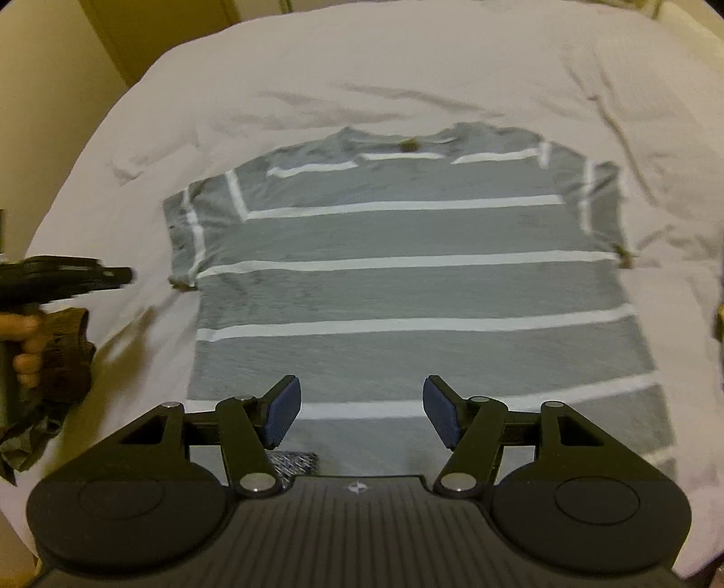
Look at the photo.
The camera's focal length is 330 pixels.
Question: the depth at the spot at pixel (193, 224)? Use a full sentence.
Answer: The spot at pixel (193, 224) is at a depth of 42 cm.

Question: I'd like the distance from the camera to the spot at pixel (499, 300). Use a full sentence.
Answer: In camera coordinates, the spot at pixel (499, 300) has a depth of 32 cm.

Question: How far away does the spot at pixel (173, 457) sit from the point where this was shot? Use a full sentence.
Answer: In camera coordinates, the spot at pixel (173, 457) has a depth of 6 cm.

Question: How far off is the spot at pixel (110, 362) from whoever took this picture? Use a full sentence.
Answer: Looking through the camera, the spot at pixel (110, 362) is about 36 cm away.

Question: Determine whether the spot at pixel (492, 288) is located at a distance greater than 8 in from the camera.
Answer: yes

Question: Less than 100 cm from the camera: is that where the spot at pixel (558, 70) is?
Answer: yes

